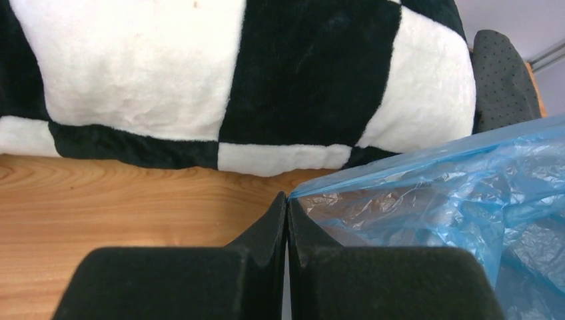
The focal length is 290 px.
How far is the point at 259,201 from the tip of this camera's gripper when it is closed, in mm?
234

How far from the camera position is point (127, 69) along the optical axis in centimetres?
21.0

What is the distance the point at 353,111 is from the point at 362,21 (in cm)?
8.2

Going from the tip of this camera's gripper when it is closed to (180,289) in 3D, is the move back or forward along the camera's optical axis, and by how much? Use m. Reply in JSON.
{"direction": "back", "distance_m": 0.118}

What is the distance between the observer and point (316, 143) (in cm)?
30.3

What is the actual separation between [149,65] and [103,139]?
0.088 metres

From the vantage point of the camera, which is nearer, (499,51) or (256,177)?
(256,177)

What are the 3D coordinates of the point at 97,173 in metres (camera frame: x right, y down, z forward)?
(-0.218, 0.012, 0.327)

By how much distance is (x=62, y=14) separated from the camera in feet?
0.627

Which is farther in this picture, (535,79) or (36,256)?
(535,79)

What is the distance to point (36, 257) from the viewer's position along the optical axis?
0.287m

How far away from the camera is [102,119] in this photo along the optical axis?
241 millimetres

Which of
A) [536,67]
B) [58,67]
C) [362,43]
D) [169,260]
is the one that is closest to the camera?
[169,260]

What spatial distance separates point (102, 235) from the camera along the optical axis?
311mm

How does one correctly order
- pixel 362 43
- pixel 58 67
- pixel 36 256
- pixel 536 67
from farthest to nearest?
pixel 536 67
pixel 36 256
pixel 362 43
pixel 58 67

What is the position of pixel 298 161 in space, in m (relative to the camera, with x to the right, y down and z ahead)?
(0.011, -0.001, 0.316)

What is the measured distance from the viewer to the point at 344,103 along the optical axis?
0.907 ft

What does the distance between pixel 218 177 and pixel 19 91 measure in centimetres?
20.5

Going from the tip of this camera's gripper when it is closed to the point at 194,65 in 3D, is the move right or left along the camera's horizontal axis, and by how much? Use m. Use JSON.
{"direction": "left", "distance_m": 0.072}

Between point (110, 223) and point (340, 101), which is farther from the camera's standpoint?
point (110, 223)

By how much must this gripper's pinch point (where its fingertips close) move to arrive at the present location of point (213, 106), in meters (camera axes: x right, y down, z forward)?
(-0.062, -0.066, 0.093)

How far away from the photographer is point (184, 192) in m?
0.352

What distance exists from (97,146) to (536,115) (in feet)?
2.517

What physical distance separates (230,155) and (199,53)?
101 mm

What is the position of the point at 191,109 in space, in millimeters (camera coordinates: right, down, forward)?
(-81, -45, 241)

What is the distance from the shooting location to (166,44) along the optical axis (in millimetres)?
211

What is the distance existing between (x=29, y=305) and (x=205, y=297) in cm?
36.3
